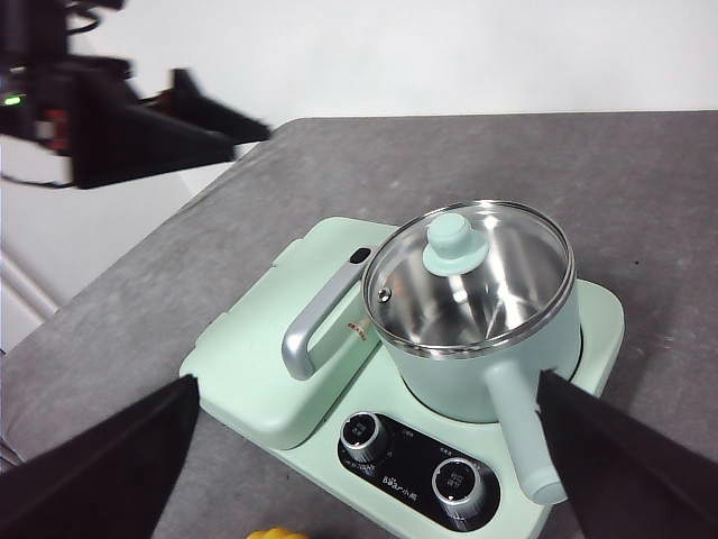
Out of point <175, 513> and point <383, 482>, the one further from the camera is point <175, 513>.
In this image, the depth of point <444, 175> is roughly 75.0 cm.
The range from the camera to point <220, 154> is 31.5 cm.
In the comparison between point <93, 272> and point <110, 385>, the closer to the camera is point <110, 385>.
